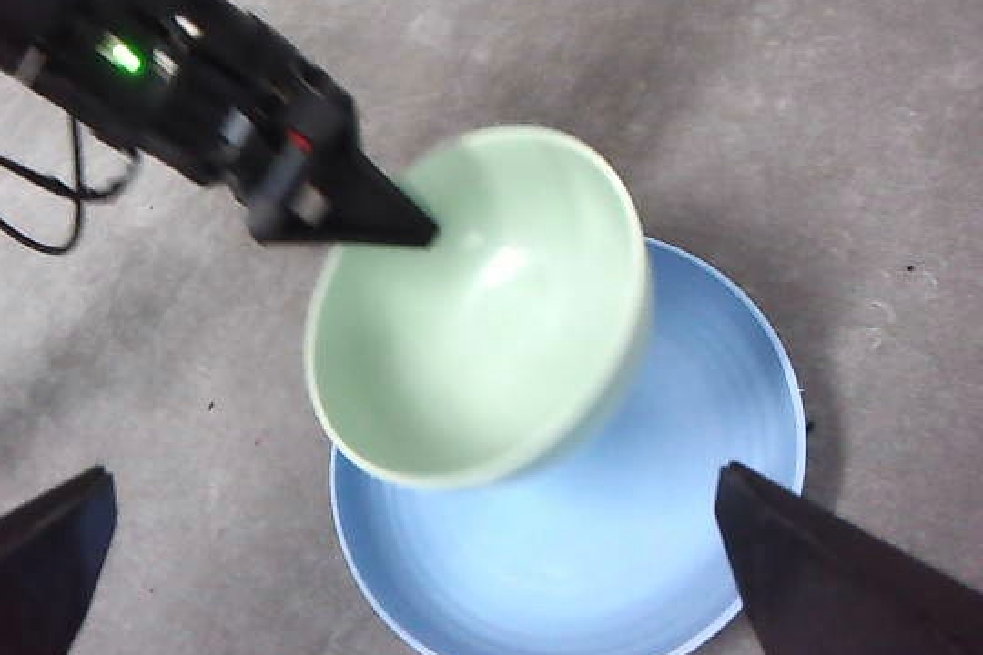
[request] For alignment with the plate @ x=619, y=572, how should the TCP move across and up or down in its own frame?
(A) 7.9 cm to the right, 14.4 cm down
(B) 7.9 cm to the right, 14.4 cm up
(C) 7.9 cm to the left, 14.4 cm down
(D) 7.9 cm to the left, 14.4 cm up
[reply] A
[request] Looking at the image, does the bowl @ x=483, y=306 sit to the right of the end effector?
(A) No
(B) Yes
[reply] B
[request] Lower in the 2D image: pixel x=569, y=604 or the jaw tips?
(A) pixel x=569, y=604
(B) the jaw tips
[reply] A
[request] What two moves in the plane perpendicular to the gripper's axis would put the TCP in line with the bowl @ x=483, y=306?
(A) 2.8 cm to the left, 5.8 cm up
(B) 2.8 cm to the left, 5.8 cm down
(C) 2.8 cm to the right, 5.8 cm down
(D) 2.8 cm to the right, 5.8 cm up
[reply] C
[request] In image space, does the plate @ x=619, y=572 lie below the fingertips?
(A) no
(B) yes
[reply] B
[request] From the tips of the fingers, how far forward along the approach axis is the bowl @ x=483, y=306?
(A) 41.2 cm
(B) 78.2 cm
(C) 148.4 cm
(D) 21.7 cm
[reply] D
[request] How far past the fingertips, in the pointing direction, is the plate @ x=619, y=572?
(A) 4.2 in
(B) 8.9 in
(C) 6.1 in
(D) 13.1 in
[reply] C
